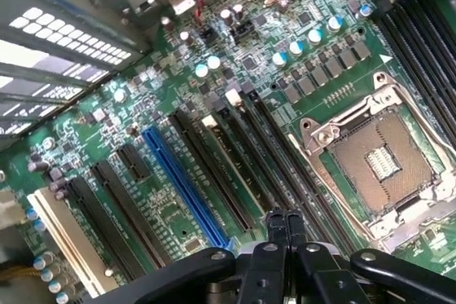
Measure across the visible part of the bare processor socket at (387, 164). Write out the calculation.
Real size ≈ 8.6 cm
Endpoints: (346, 108), (428, 221)
Apparent size = √((428 - 346)² + (221 - 108)²) = 140 px
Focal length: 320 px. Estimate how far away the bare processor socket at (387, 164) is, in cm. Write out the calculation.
Distance = focal length · real size / apparent size = 320 · 8.6 / 140 = 19.7 cm
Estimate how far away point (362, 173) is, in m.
0.207
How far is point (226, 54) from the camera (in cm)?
20.9
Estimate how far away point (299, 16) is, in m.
0.207
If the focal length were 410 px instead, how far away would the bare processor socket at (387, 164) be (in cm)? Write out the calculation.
Distance = focal length · real size / apparent size = 410 · 8.6 / 140 = 25.2 cm
